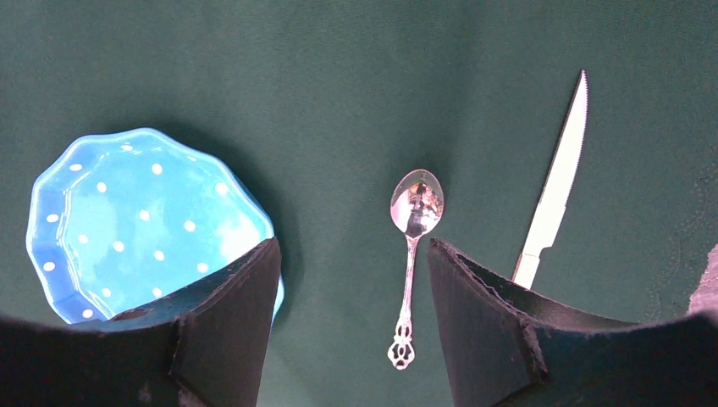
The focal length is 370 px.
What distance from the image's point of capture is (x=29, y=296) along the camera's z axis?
31.4cm

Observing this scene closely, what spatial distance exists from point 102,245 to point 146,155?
0.286 feet

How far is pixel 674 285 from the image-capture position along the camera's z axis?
0.818 feet

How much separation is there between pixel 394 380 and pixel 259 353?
0.21 metres

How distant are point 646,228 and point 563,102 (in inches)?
4.06

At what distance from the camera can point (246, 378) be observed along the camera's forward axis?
104 mm

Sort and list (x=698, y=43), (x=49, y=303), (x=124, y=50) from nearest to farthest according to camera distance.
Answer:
(x=698, y=43), (x=124, y=50), (x=49, y=303)

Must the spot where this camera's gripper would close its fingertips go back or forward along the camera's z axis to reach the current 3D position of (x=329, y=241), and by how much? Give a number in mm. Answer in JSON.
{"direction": "forward", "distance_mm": 118}

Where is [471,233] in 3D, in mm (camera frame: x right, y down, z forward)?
(79, 20, 255)

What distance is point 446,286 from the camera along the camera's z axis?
0.12m

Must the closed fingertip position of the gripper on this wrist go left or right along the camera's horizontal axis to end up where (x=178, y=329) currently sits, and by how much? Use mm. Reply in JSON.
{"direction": "left", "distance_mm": 30}

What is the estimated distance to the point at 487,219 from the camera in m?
0.25

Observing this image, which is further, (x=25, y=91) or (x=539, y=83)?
(x=25, y=91)

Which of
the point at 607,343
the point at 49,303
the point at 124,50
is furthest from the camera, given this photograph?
the point at 49,303

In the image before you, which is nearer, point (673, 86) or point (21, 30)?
point (673, 86)

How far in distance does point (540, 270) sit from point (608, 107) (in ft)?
0.37

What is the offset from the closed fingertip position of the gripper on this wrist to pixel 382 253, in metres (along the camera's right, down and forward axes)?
(0.020, 0.019, 0.116)

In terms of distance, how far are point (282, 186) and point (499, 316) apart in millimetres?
205

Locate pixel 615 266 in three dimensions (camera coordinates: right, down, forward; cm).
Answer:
(17.8, 4.3, 25.0)

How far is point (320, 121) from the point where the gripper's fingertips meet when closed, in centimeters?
12.1

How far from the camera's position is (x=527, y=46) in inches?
8.57

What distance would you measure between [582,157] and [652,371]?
0.742 ft

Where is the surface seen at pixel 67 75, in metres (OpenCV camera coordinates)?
(-0.204, -0.090, 0.255)

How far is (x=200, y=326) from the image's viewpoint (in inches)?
2.90

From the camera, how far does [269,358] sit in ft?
0.99

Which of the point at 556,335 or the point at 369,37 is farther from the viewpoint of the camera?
the point at 369,37

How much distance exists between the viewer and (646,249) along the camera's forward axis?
0.24m
